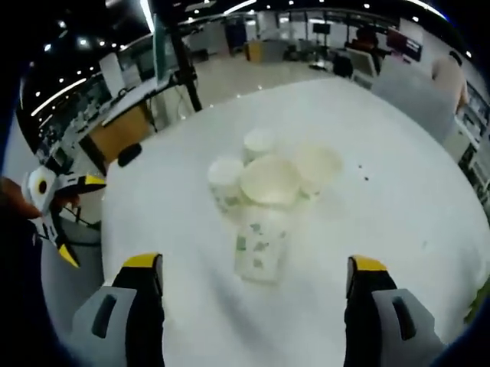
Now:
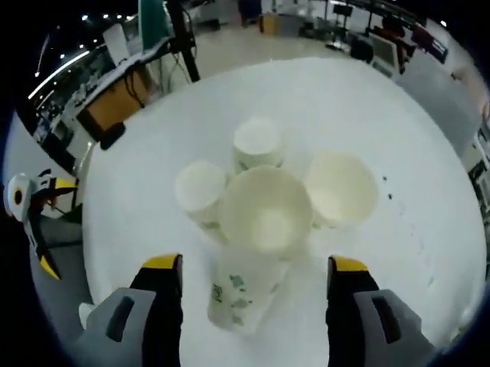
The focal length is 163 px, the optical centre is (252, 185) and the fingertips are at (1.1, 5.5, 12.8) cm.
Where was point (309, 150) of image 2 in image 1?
[297, 147]
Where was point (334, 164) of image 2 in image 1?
[311, 150]
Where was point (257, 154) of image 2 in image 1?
[260, 151]
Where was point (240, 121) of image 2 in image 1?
[244, 133]
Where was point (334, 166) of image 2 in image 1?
[310, 151]
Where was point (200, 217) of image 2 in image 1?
[227, 192]
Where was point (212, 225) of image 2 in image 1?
[235, 201]
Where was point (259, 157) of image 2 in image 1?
[261, 152]
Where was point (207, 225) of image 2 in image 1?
[231, 200]
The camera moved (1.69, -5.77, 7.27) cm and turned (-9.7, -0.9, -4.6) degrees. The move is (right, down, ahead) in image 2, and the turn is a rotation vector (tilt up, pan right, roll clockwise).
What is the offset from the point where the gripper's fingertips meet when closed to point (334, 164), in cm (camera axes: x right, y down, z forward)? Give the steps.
Match in image 1: (311, 150)
Lens distortion: small
Corrected for the turn = (311, 150) rotated by (9.7, 0.9, 4.6) degrees = (321, 125)
Shift in y = 125 − 164 = -39 px
Pixels from centre = 125 − 185 = -60 px
Depth = (focal length × move down − pixels from centre × move ahead) / shift = (163 × (-5.77) − (-60) × 7.27) / (-39) = (-940.51 − (-436.2)) / (-39) = -504.31 / (-39) = 12.9 cm
Right of the camera ≈ 7.3 cm
Down from the camera ≈ -1.9 cm
Offset = (right, down, depth) − fingertips = (7.3, -1.9, 12.9) − (1.1, 5.5, 12.8) = (6.2, -7.4, 0.1) cm
Between the fingers? no
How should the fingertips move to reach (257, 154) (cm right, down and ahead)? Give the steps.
Match in image 1: (260, 151)
Lens distortion: small
Corrected for the turn = (260, 151) rotated by (9.7, 0.9, 4.6) degrees = (267, 122)
Shift in y = 122 − 154 = -32 px
Pixels from centre = 122 − 185 = -63 px
Depth = (focal length × move down − pixels from centre × move ahead) / shift = (163 × (-5.77) − (-63) × 7.27) / (-32) = (-940.51 − (-458.01)) / (-32) = -482.5 / (-32) = 15.1 cm
Right of the camera = (x − centre x) × depth / focal length = (257 − 252) × 15.1 / 163 = 0.5 cm
Down from the camera = (y − centre y) × depth / focal length = (154 − 185) × 15.1 / 163 = -2.9 cm
Offset = (right, down, depth) − fingertips = (0.5, -2.9, 15.1) − (1.1, 5.5, 12.8) = (-0.6, -8.4, 2.3) cm
Between the fingers? no
